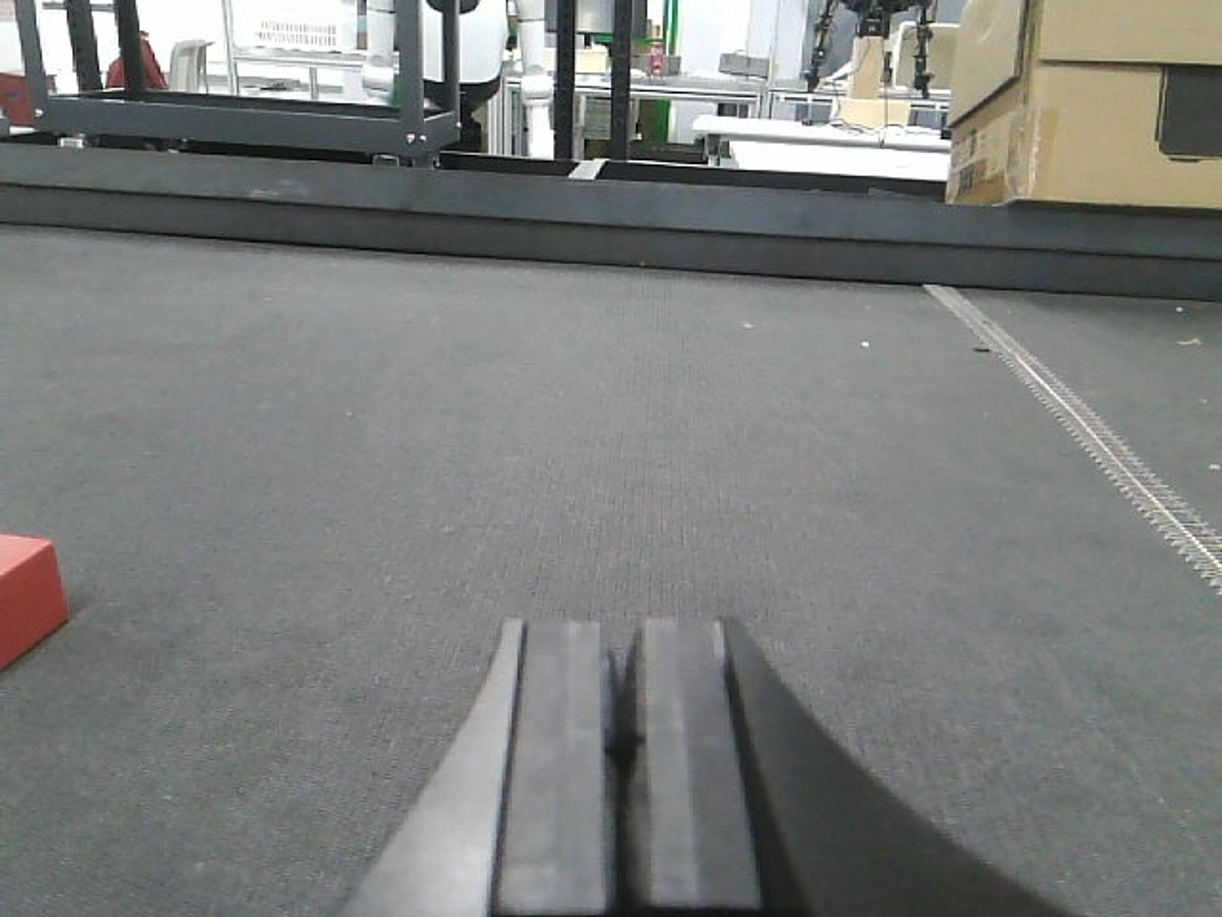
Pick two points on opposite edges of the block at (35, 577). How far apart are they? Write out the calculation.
Actual size ≈ 3.9 cm
Opposite edges: (35, 537), (35, 646)
Size in pixels = 646 − 537 = 109 px
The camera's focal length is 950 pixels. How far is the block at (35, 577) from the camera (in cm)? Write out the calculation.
Depth = focal length × actual size / size in pixels = 950 × 3.9 / 109 = 34.0 cm
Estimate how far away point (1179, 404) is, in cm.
63.6
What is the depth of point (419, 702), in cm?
32.1
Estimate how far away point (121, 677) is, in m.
0.326
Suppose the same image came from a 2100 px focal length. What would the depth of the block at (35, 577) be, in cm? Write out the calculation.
Depth = focal length × actual size / size in pixels = 2100 × 3.9 / 109 = 75.1 cm
